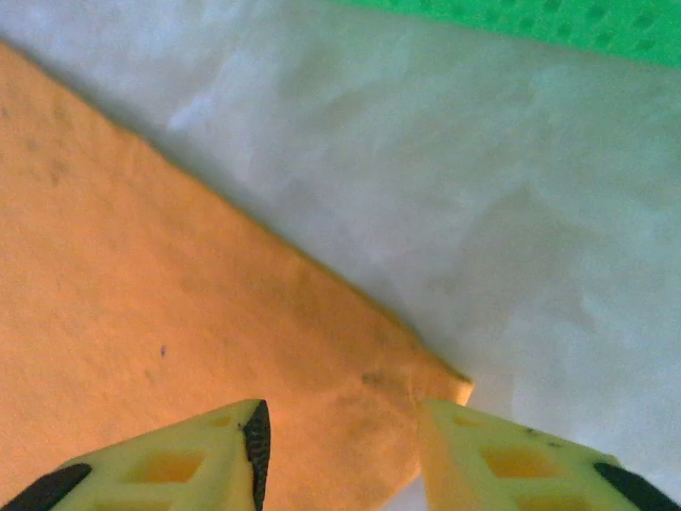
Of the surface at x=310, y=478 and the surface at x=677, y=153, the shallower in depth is the surface at x=677, y=153.
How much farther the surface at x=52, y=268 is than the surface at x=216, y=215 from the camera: 1in.
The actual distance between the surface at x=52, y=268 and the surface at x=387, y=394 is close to 5in.
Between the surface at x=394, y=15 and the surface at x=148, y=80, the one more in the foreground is the surface at x=394, y=15.
